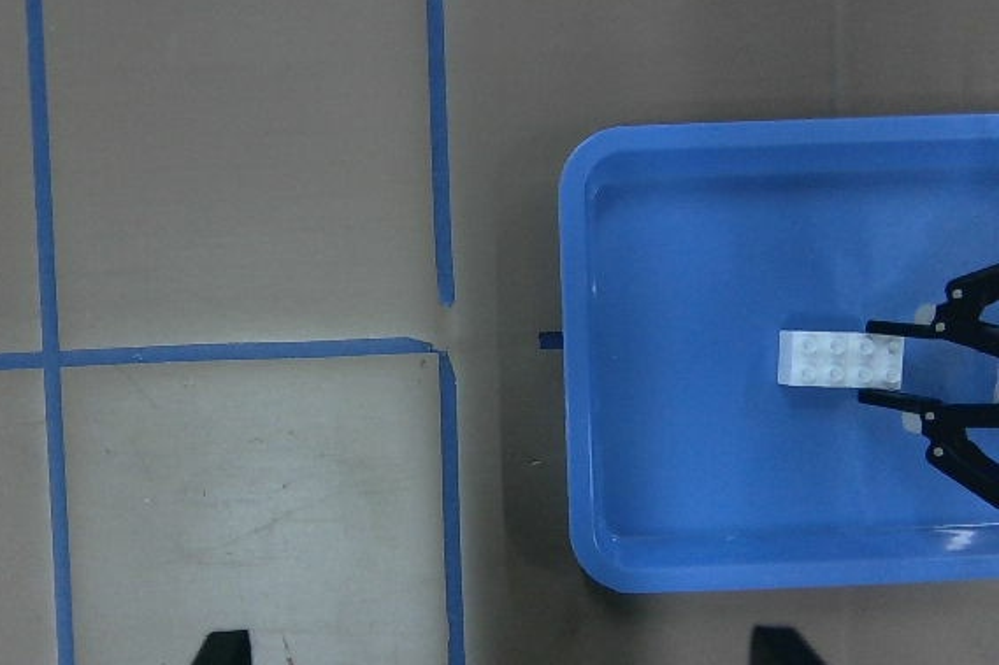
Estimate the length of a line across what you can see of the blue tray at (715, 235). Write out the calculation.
True span ≈ 26.5 cm
Edges: (778, 121), (791, 584)
Apparent span = √((791 − 778)² + (584 − 121)²) = 463 px
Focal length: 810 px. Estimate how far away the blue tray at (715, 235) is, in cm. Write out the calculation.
Distance = focal length × true span ÷ apparent span = 810 × 26.5 ÷ 463 = 46.4 cm
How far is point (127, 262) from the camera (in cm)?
49.5
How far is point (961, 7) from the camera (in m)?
0.484
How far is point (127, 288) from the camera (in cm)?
49.5
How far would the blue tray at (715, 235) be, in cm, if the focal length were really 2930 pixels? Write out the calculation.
Distance = focal length × true span ÷ apparent span = 2930 × 26.5 ÷ 463 = 167.7 cm
